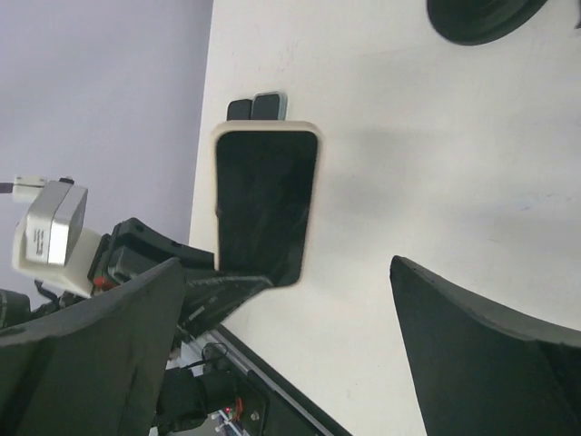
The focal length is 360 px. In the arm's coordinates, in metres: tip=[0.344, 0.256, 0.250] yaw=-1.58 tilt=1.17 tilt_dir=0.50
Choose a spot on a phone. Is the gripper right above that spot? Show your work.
Phone: pixel (267, 159)
Spot straight below the gripper: (499, 251)
Gap right in the picture ≈ -0.072 m
Gap up in the picture ≈ 0.063 m
Picture right, in the arm's axes = (cos(yaw), sin(yaw)) = (cos(-1.58), sin(-1.58)) = (-0.009, -1.000)
Picture up, in the arm's axes = (-sin(yaw), cos(yaw)) = (1.000, -0.009)
Move = gap right × picture right + gap up × picture up = -0.072 × (-0.009, -1.000) + 0.063 × (1.000, -0.009) = (0.064, 0.071) m
Goal = tip + move = (0.344, 0.256) + (0.064, 0.071) = (0.408, 0.327) m
Distance to move = √(0.064² + 0.071²) = 0.096 m
Lined up (within 0.02 m)? 0.096 ≥ 0.02, so no
